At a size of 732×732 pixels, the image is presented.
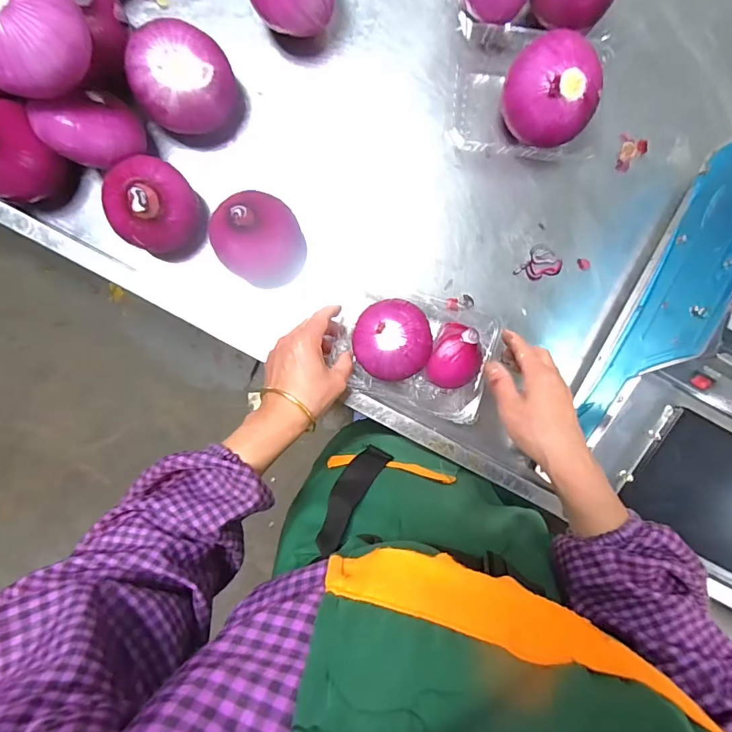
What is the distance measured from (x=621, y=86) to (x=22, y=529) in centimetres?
175.5

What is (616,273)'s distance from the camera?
0.528 meters

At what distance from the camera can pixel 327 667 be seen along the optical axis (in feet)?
0.530

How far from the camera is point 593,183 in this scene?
514mm

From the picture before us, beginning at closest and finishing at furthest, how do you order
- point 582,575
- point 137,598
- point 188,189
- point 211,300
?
point 137,598 < point 582,575 < point 188,189 < point 211,300

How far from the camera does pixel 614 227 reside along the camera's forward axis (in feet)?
1.722

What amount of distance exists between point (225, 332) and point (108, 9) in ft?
1.050

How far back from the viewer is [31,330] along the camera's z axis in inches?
52.42

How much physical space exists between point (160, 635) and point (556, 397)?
0.348 meters

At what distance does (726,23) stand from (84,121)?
0.723 m

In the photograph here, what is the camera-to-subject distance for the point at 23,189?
46.9 cm

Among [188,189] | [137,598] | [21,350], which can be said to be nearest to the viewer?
[137,598]

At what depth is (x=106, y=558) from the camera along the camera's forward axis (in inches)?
11.33

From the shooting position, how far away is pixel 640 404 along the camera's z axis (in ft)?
1.379

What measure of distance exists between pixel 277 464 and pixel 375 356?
93.6 centimetres

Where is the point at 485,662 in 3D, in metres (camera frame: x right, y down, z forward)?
(0.051, 0.127, 0.175)

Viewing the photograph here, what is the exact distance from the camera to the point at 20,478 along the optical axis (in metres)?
1.327

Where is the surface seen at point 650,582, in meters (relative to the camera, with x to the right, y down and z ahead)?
(0.214, 0.163, 0.305)

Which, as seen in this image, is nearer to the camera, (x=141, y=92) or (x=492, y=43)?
(x=141, y=92)

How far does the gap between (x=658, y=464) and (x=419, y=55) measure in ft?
1.697

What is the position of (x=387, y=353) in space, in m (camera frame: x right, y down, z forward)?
(0.023, -0.012, 0.452)

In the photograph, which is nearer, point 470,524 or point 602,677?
point 602,677

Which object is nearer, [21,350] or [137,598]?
[137,598]
